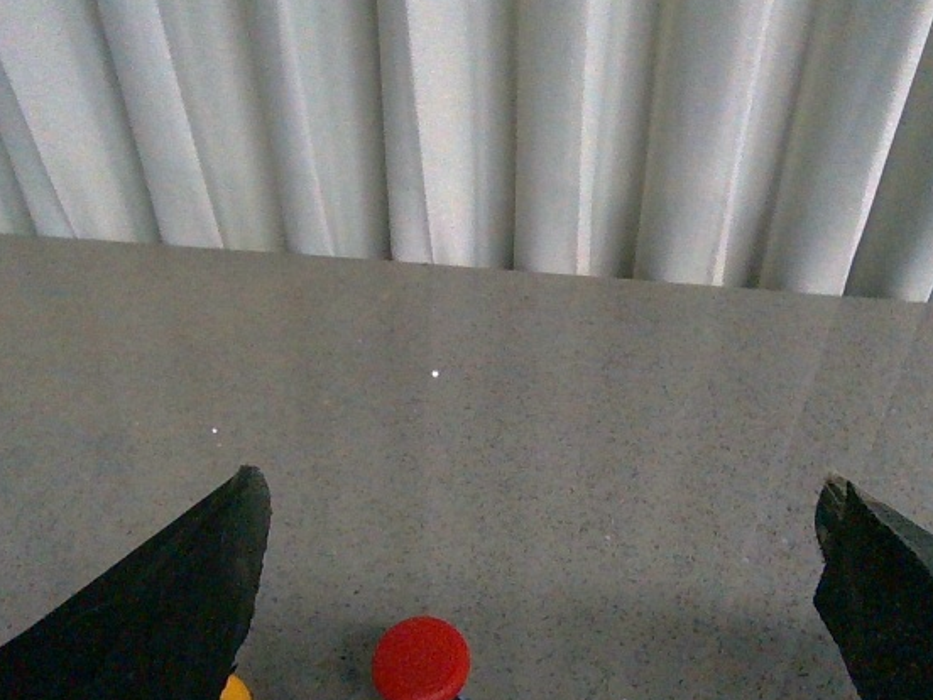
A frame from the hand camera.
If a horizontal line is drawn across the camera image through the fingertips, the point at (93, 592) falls below it.
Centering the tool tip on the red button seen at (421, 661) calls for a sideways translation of 3.0 cm to the left.
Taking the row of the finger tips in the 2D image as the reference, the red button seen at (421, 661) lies below it.
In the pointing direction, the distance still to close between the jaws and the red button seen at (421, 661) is 8.6 cm.
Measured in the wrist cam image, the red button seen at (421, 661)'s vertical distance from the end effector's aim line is 16.2 cm down.
